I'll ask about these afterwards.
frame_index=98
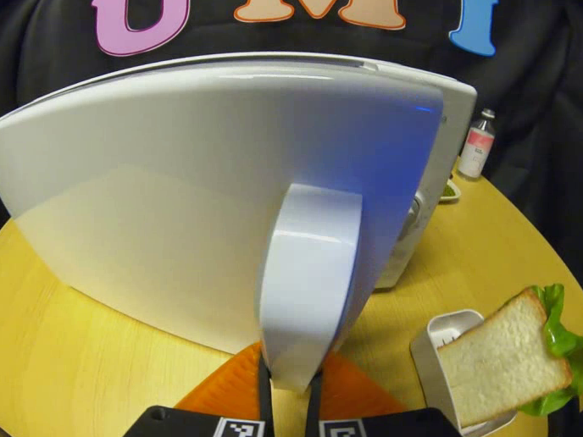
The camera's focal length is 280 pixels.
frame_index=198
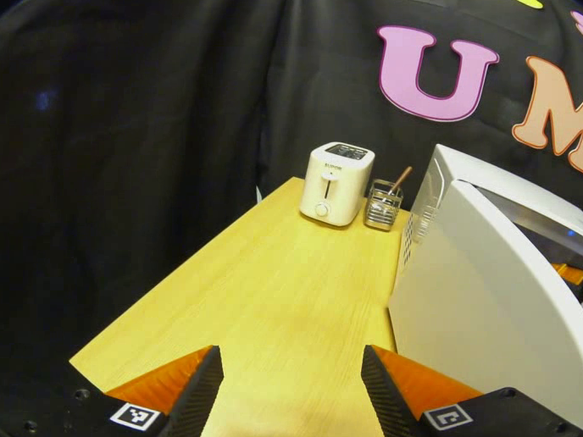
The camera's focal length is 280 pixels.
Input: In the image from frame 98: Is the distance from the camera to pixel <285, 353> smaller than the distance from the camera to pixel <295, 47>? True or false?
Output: True.
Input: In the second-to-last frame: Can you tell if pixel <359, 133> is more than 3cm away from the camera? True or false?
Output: True.
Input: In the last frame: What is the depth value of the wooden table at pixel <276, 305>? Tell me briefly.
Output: Estimated at 36.6cm.
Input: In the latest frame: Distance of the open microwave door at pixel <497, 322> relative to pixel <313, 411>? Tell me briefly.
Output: About 21.7cm apart.
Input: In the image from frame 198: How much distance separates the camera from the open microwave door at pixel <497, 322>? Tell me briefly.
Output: The depth is 14.7cm.
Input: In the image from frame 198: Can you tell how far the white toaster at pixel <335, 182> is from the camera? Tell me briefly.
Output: The depth is 53.2cm.
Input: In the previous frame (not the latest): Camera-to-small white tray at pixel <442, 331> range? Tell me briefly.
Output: It's 23.3cm away.
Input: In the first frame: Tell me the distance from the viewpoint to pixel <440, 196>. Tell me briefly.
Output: About 18.5cm.
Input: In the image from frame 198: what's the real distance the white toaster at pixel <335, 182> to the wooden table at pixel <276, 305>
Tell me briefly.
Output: I get 29.8cm.
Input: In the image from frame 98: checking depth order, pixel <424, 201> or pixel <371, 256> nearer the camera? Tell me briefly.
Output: Pixel <371, 256> is the nearer one.
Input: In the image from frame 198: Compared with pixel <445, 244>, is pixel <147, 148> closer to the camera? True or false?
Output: False.
